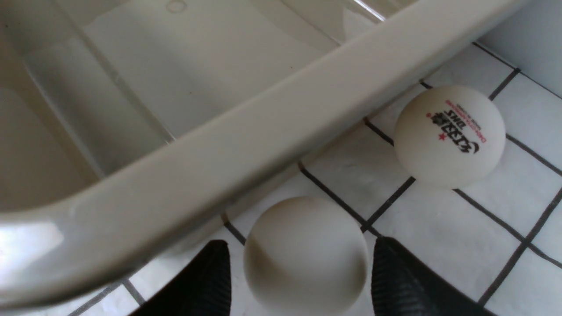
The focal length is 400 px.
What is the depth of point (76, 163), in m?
0.162
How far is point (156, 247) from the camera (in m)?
0.061
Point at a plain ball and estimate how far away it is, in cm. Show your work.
Location: (305, 251)
Edge pixels: (243, 255), (368, 255)
Apparent size = 368 - 243 = 125 px
Physical size ≈ 3.6 cm
Distance = focal length × physical size / apparent size = 400 × 3.6 / 125 = 11.5 cm
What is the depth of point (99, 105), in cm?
17.8
